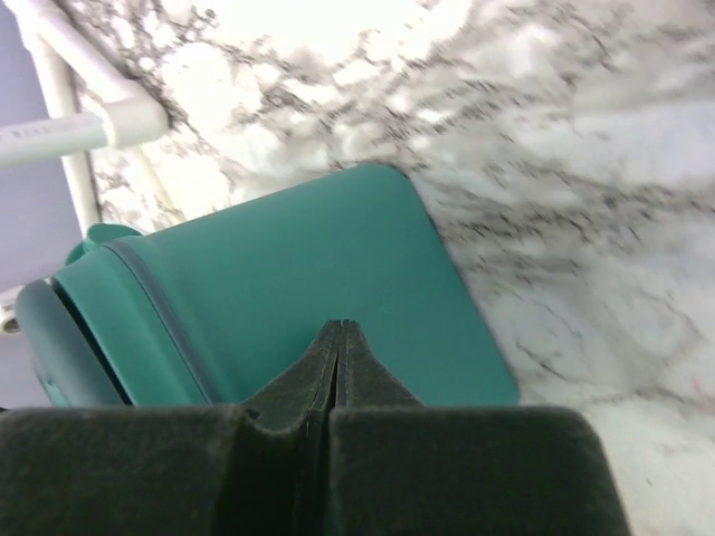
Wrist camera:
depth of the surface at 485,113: 17 cm
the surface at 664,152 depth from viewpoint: 13 cm
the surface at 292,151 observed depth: 26 cm
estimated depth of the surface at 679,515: 18 cm
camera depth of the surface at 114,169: 48 cm
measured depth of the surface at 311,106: 23 cm
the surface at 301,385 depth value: 9 cm
